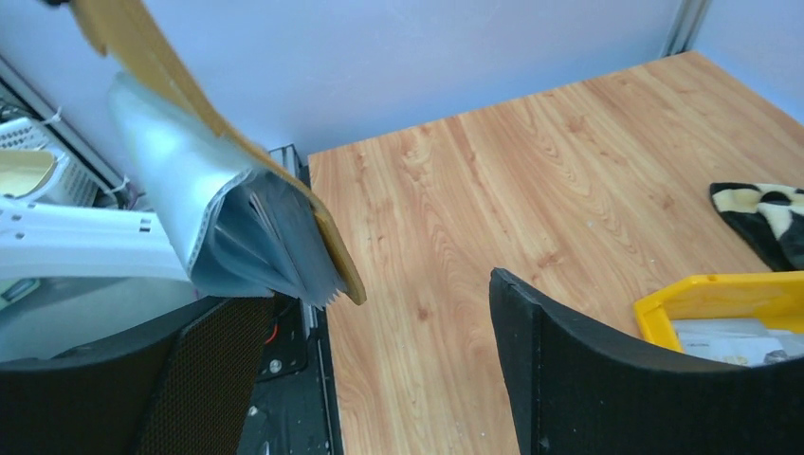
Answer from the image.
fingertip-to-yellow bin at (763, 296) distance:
42.7 centimetres
